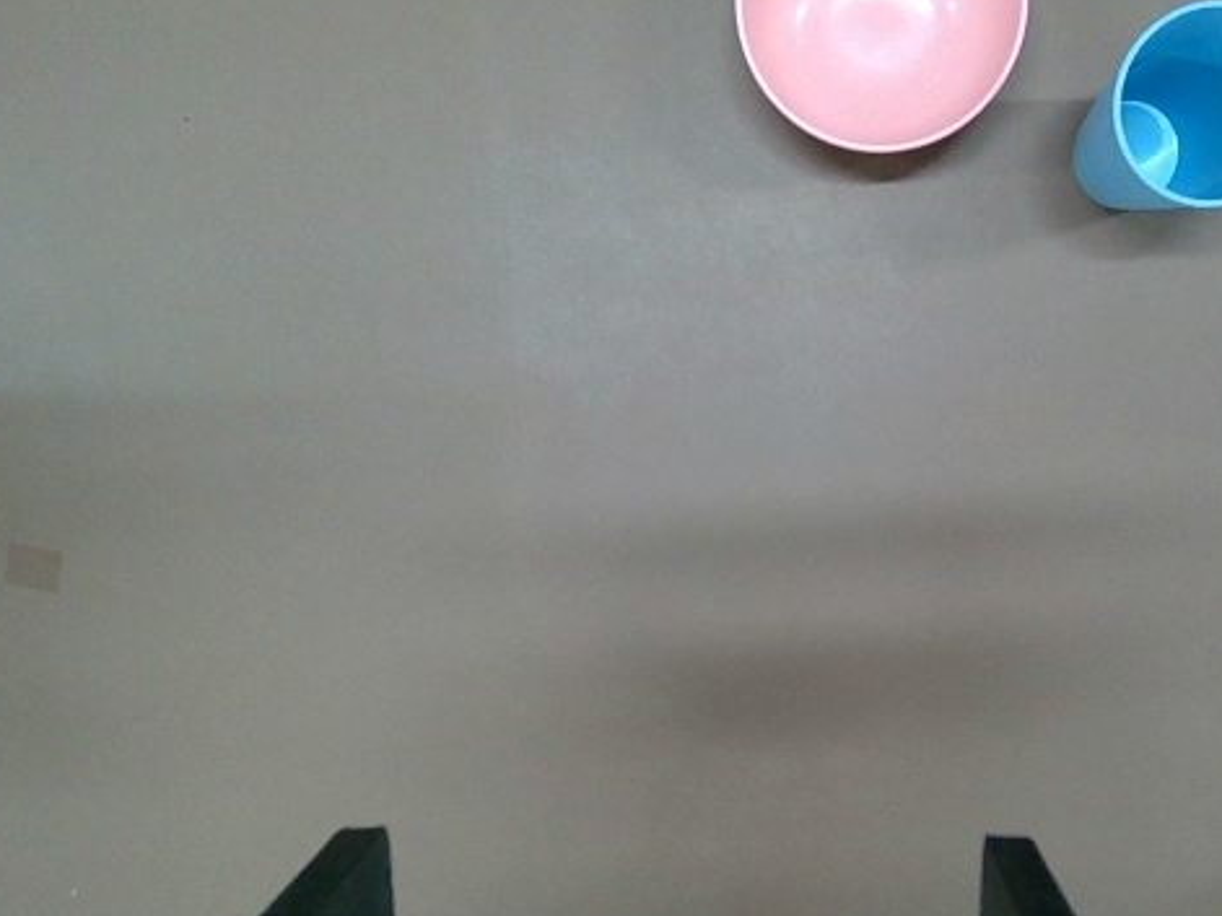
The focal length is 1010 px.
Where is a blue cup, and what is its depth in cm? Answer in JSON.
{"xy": [1202, 118], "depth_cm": 48.5}
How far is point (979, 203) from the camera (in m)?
0.524
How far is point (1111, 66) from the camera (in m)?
0.514
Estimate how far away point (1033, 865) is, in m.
0.137
